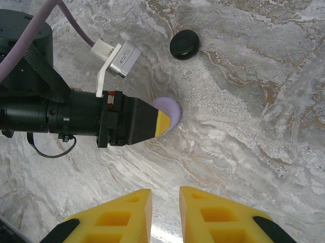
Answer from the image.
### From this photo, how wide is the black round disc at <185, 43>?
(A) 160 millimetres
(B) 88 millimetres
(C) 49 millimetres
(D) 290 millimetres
C

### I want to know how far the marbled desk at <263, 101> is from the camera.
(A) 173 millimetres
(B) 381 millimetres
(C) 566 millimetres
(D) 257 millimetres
D

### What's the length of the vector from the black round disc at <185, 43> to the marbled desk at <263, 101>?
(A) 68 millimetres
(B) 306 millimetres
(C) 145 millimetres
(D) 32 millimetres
C

